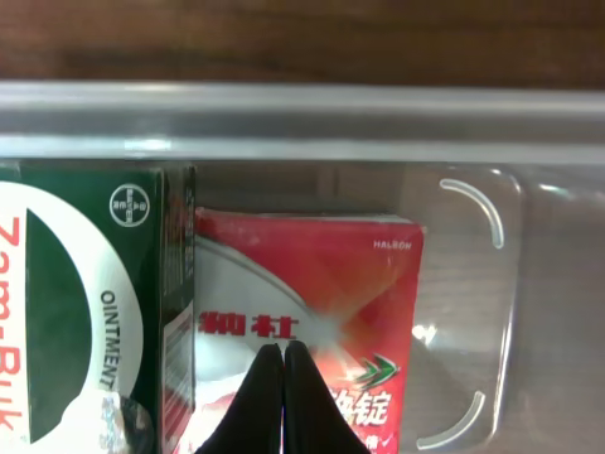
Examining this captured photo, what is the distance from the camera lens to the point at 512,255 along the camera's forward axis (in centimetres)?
14.6

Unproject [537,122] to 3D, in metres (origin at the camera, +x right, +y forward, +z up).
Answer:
(0.077, 0.137, 0.034)

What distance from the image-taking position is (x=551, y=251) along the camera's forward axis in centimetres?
14.7

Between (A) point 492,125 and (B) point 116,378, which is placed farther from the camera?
(A) point 492,125

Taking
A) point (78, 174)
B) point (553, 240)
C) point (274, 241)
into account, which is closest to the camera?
point (78, 174)

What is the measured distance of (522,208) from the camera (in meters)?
0.14

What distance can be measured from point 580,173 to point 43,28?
0.18 m

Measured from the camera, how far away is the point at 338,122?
0.435ft

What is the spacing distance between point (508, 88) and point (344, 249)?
82mm

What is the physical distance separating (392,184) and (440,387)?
0.256 ft

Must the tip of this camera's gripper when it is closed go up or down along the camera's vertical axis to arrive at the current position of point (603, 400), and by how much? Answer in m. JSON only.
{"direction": "down", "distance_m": 0.032}

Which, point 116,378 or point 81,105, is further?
point 81,105

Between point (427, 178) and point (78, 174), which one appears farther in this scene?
point (427, 178)

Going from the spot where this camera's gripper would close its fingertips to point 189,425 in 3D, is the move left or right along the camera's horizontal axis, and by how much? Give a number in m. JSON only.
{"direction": "left", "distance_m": 0.024}

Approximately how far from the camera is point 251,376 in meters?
0.07

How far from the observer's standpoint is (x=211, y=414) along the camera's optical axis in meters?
0.11

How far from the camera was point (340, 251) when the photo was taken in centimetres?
10.1

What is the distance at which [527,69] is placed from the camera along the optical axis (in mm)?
134

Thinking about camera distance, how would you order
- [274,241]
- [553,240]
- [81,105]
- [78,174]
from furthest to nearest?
1. [553,240]
2. [81,105]
3. [274,241]
4. [78,174]

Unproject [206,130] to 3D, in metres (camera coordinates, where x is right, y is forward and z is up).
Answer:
(-0.031, 0.130, 0.031)

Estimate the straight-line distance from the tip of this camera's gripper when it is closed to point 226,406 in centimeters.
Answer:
2.3

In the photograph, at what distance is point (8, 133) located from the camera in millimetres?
125

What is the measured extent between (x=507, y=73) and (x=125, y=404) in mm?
142

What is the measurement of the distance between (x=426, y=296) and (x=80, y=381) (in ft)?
0.36

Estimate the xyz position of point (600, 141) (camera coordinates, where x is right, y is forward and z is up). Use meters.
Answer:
(0.100, 0.140, 0.028)

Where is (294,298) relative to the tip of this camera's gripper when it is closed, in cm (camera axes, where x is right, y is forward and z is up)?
(0.3, 0.7, 1.7)
